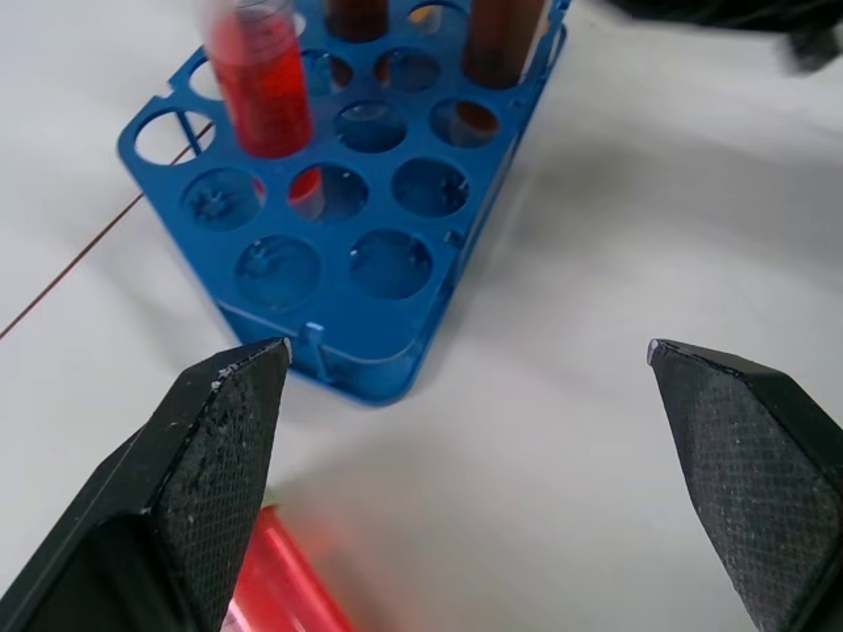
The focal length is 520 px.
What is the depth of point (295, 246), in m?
0.17
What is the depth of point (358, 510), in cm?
18.1
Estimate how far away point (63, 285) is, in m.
0.22
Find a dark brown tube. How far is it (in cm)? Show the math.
Position in the image: (505, 32)
Endpoints: (468, 34), (534, 47)
Size in the image = sqrt((534 - 468)^2 + (47 - 34)^2) = 67 px
Actual size ≈ 2.5 cm
Depth = focal length * actual size / size in the image = 520 * 2.5 / 67 = 19.4 cm
